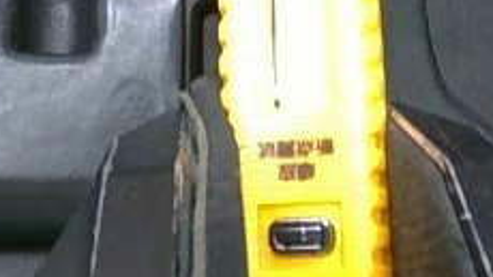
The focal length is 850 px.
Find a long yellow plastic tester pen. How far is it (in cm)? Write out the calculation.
Pixel: (305, 95)
Endpoints: (222, 27), (378, 16)
Apparent span = √((378 − 222)² + (27 − 16)²) = 156 px
Actual span ≈ 1.8 cm
Depth = focal length × actual span / apparent span = 850 × 1.8 / 156 = 9.8 cm
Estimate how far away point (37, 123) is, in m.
0.102
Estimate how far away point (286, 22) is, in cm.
9.9
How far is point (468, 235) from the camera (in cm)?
6.8
